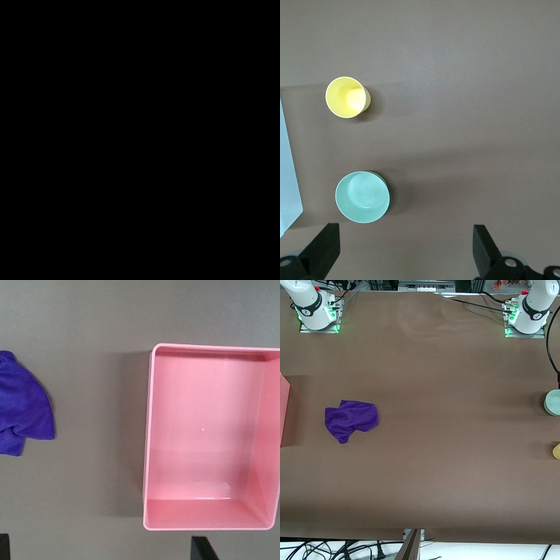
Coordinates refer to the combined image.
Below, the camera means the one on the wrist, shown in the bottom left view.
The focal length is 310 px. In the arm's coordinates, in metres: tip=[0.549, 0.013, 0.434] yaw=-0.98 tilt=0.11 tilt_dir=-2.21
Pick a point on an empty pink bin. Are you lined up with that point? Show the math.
Empty pink bin: at (147, 445)
Spot straight below the gripper: (107, 411)
Error right in the image ≈ 0.067 m
Error up in the image ≈ -0.046 m
Image right, in the arm's axes = (cos(yaw), sin(yaw)) = (cos(-0.98), sin(-0.98)) = (0.557, -0.830)
Image up, in the arm's axes = (-sin(yaw), cos(yaw)) = (0.830, 0.557)
Move = error right × image right + error up × image up = 0.067 × (0.557, -0.830) + (-0.046) × (0.830, 0.557) = (-0.001, -0.081) m
Target = tip + move = (0.549, 0.013) + (-0.001, -0.081) = (0.548, -0.068) m
Distance to move = √((-0.001)² + (-0.081)²) = 0.081 m
Lined up (within 0.02 m)? 0.081 ≥ 0.02, so no
